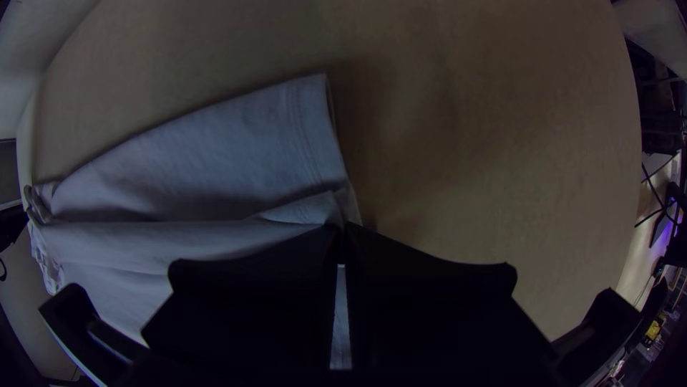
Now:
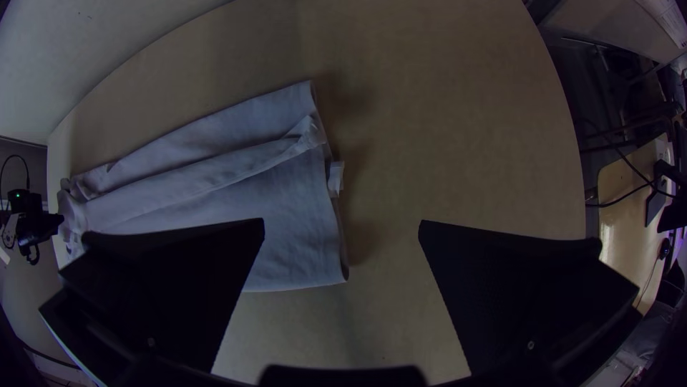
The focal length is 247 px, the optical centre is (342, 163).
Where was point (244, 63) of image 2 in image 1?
[196, 33]
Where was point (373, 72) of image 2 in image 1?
[451, 68]
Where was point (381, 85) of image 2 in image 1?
[464, 99]
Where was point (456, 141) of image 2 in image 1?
[550, 205]
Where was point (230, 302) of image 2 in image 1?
on the gripper
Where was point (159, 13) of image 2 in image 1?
out of view
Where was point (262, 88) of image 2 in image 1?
[225, 84]
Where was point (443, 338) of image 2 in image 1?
out of view
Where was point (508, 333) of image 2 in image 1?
on the gripper
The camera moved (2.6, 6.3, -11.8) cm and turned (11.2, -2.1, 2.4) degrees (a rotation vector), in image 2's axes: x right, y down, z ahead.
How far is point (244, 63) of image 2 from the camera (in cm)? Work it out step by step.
In image 1: (196, 33)
Lens distortion: too large to triangulate
Estimated depth ≈ 24.6 cm
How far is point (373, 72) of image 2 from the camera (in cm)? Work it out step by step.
In image 1: (451, 68)
Lens distortion: too large to triangulate
Estimated depth ≈ 23.2 cm
